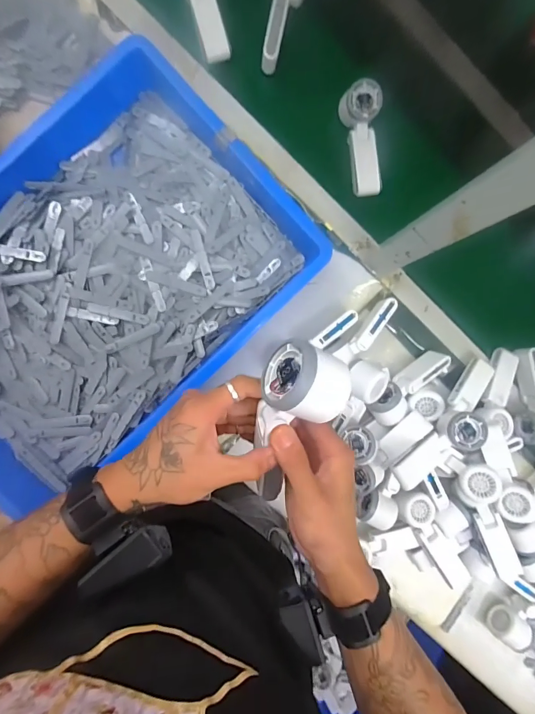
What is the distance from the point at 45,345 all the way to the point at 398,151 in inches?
27.69

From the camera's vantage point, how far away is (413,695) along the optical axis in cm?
30.7

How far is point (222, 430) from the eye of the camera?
1.157 ft

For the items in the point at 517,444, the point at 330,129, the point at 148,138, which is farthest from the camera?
the point at 330,129

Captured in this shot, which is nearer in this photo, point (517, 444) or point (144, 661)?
point (144, 661)

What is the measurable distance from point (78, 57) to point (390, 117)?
530 mm

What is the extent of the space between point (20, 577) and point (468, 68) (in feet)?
3.066

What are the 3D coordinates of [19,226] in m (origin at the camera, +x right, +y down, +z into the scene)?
(-0.359, -0.189, 0.540)

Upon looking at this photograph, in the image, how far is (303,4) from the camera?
1.946ft

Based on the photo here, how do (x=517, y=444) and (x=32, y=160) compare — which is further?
(x=517, y=444)

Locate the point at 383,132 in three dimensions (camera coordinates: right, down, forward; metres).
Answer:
(0.217, -0.419, 0.696)

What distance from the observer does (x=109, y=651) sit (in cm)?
25.8

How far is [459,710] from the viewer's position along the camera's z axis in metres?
0.317

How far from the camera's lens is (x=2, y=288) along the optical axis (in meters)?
0.529

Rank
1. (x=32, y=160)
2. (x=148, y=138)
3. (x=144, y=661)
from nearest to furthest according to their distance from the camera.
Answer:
(x=144, y=661), (x=32, y=160), (x=148, y=138)

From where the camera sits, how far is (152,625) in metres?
0.282

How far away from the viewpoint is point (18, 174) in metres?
0.520

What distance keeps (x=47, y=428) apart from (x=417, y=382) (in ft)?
1.959

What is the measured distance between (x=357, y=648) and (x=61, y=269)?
591mm

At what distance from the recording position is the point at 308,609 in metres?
0.320

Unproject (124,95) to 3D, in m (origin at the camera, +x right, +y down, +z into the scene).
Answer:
(-0.216, -0.394, 0.561)

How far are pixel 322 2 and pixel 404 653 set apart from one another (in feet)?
2.831

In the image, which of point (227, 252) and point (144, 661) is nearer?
point (144, 661)
